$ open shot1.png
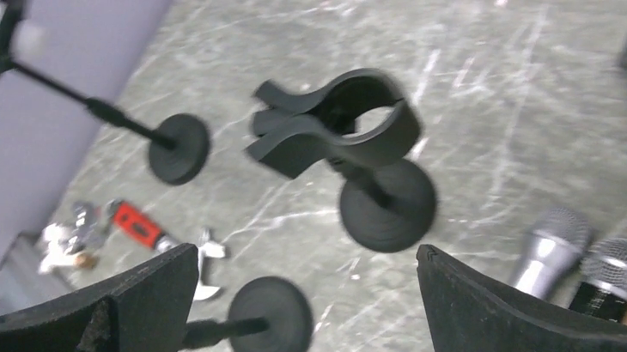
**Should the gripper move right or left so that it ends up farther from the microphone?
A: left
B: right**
A

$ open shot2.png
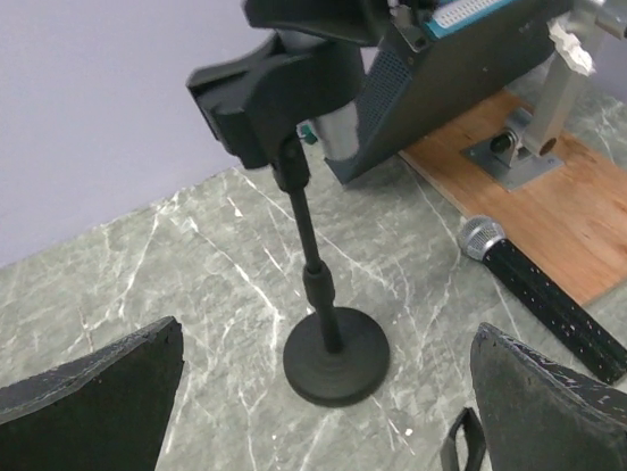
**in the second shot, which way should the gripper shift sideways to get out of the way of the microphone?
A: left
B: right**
A

